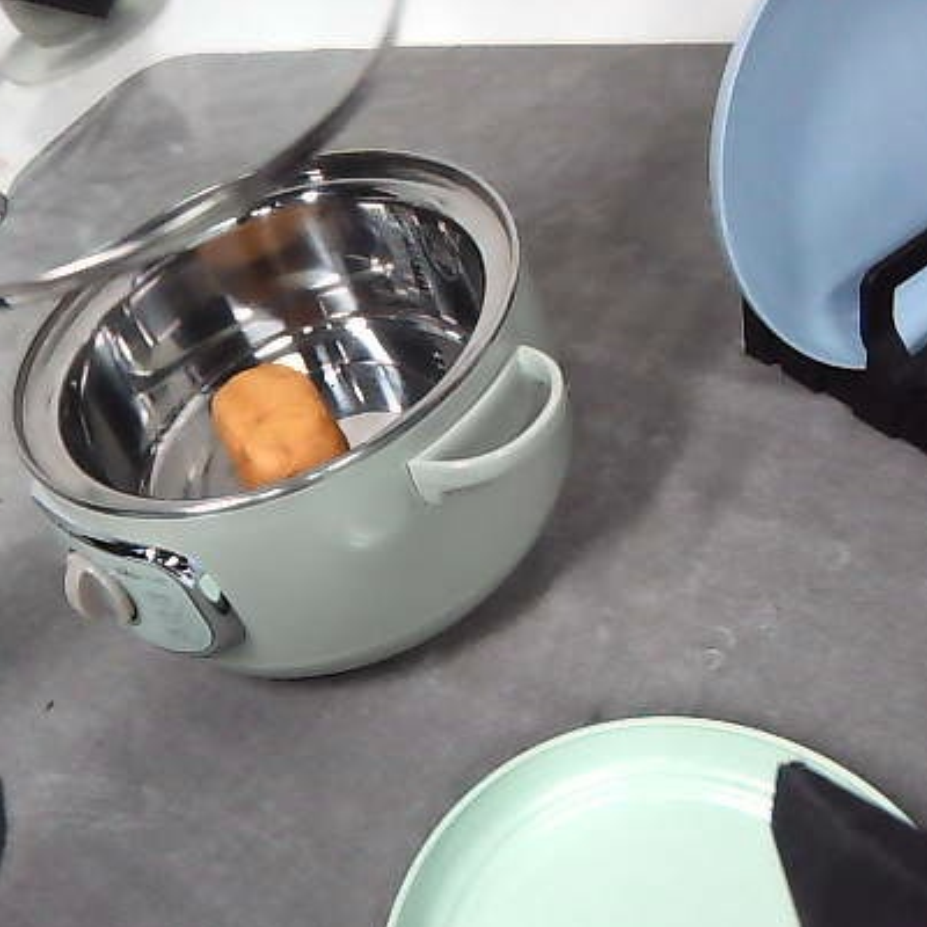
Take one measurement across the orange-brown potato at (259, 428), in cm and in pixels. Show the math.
Real span ≈ 4.9 cm
Edges: (226, 446), (321, 398)
Apparent span = √((321 − 226)² + (446 − 398)²) = 106 px
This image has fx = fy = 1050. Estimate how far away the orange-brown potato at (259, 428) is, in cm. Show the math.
Depth = focal length × real span ÷ apparent span = 1050 × 4.9 ÷ 106 = 48.5 cm
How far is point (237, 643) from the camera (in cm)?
44.7
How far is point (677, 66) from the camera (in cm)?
74.6
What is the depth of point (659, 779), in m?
0.40
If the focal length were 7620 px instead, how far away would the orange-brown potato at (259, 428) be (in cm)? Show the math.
Depth = focal length × real span ÷ apparent span = 7620 × 4.9 ÷ 106 = 352.2 cm
